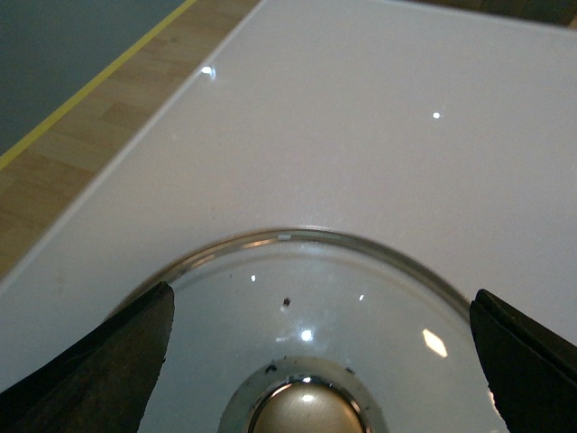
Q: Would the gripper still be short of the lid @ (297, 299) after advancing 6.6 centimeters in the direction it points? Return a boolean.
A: true
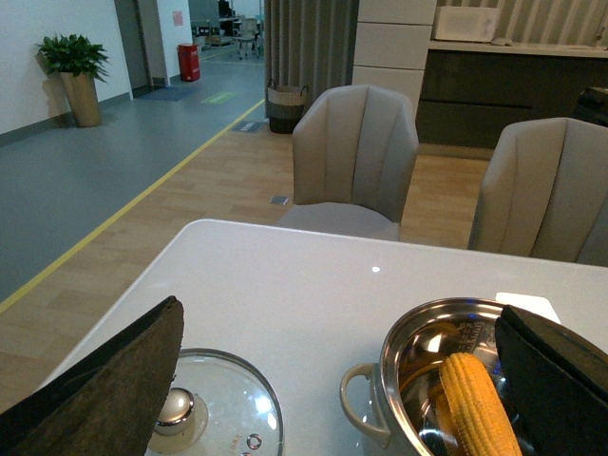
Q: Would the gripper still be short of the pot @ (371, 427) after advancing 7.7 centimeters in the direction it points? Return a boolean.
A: true
